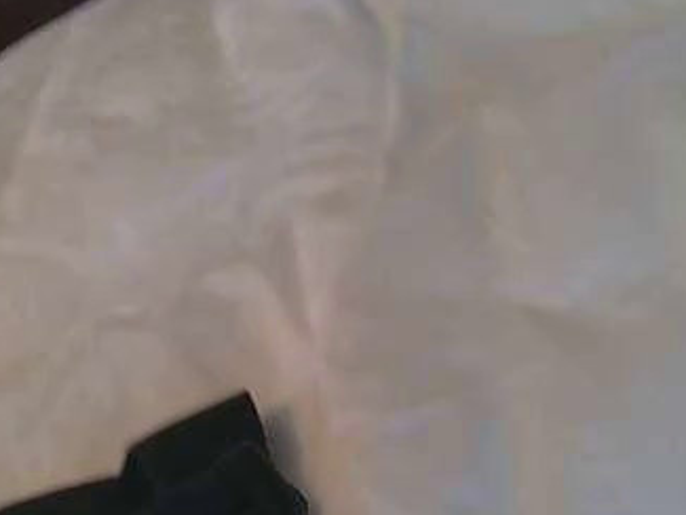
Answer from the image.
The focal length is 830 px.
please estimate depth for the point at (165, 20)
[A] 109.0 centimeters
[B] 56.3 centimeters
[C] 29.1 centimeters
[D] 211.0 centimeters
A
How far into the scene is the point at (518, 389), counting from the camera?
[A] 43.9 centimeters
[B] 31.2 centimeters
B
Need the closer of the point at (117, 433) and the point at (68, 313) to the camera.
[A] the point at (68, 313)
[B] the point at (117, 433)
B
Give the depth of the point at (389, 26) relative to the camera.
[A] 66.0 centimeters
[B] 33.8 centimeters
A
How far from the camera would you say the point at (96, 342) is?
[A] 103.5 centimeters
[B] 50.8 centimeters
B
